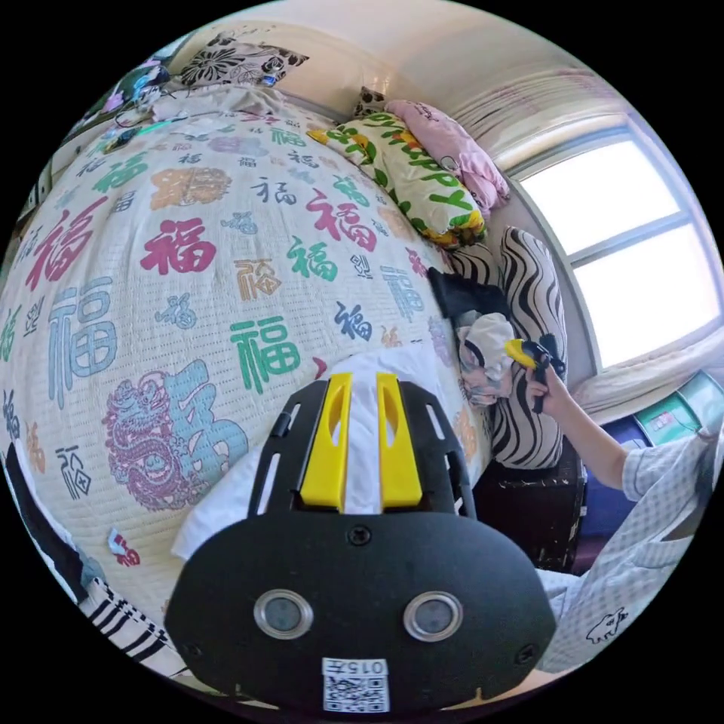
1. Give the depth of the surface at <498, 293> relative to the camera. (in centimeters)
61.7 centimeters or so.
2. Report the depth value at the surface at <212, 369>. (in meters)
It's 0.204 meters away.
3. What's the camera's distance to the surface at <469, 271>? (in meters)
Looks like 0.759 meters.
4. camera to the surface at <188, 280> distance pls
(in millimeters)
Close to 200 millimeters.
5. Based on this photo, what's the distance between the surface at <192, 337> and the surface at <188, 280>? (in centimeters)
They're about 8.1 centimeters apart.
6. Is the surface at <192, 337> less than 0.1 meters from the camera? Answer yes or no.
No.
